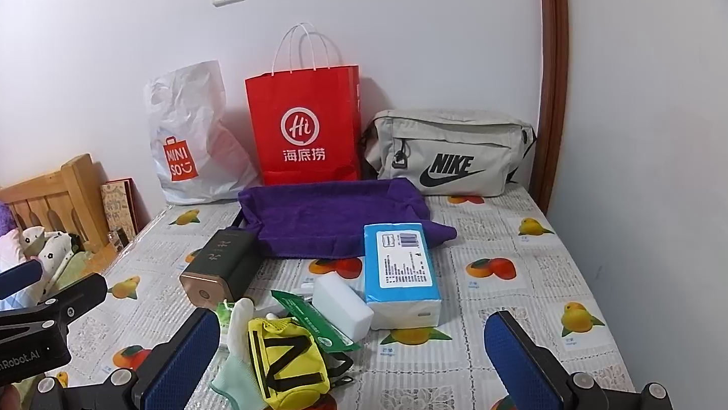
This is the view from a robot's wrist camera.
> Does the blue tissue pack fail to be nearer the camera than the grey Nike pouch at column 448, row 152?
no
> A gripper starting at the camera moves straight at a fixed speed. Which of the grey Nike pouch at column 448, row 152 or the blue tissue pack takes more time to reach?
the grey Nike pouch
> On a mirror-reversed display of this view, which side of the blue tissue pack would the yellow pouch at column 288, row 363 show up on, right or left?
right
> Would the yellow pouch at column 288, row 363 have to shift right in the image to move horizontally toward the blue tissue pack?
yes
> After applying np.flipud to the image, which would appear higher, the yellow pouch at column 288, row 363 or the blue tissue pack?
the yellow pouch
